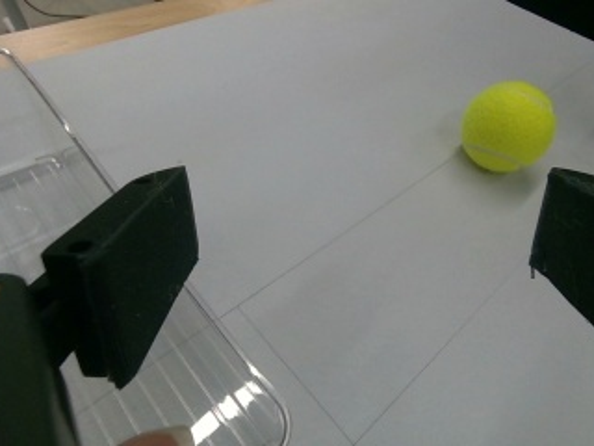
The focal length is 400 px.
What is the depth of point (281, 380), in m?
0.20
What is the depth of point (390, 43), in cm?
44.1
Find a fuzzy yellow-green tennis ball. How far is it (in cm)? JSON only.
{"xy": [511, 118], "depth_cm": 27.7}
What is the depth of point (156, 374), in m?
0.19
